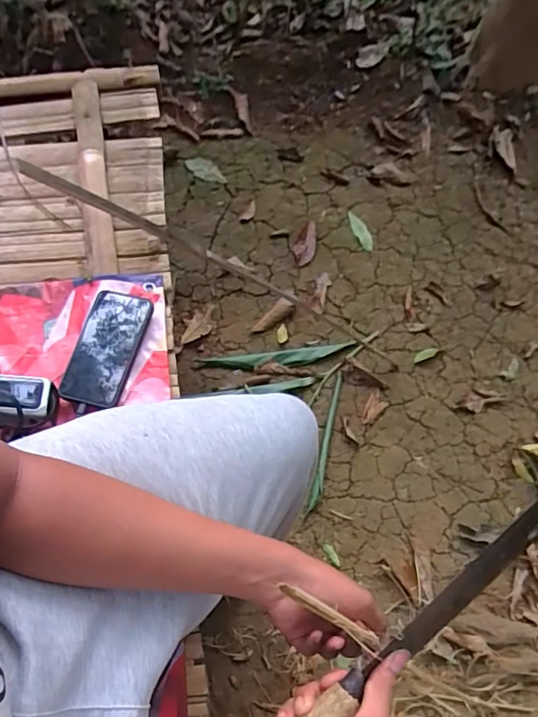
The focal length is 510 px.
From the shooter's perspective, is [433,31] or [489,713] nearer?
[489,713]

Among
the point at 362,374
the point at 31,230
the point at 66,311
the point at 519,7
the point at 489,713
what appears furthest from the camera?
the point at 519,7

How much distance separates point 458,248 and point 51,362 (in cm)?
111.0

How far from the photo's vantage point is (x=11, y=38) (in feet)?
5.17

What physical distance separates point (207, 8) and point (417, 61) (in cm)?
60.6

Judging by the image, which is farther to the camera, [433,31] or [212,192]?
[433,31]

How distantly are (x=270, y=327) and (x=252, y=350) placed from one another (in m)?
0.07

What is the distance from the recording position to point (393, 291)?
1.37 m

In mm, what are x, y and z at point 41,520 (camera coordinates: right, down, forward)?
(-171, 123, 348)

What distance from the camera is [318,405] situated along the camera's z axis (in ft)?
3.89

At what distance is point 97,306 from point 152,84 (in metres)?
0.39

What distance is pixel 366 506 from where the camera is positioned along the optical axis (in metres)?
1.07

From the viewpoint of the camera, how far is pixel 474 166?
5.232 feet

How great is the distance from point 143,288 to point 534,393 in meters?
0.96

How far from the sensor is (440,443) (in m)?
1.18

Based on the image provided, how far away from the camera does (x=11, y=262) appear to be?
0.74 meters

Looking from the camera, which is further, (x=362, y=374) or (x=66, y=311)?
(x=362, y=374)

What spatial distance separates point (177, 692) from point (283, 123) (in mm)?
1491

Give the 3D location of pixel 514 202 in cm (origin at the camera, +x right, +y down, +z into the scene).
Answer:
(58.9, -32.4, 155.8)

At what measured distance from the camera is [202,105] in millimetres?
1624

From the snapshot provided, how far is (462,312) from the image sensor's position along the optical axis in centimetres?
136.7

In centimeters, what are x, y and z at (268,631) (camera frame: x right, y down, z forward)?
(0.0, 53.5, 89.4)

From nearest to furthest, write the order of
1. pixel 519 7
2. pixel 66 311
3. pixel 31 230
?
pixel 66 311 → pixel 31 230 → pixel 519 7
